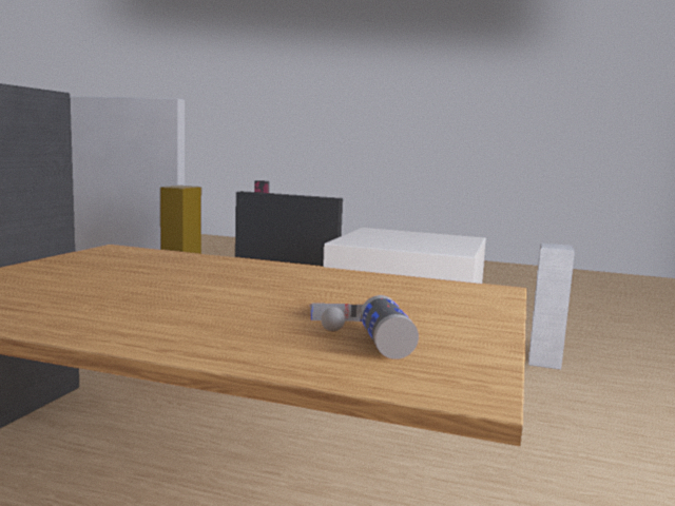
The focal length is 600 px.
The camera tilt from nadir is 80 degrees.
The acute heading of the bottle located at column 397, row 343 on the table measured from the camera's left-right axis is 82 degrees.
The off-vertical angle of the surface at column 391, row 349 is 0 degrees.
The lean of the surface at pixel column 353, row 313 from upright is 0 degrees.
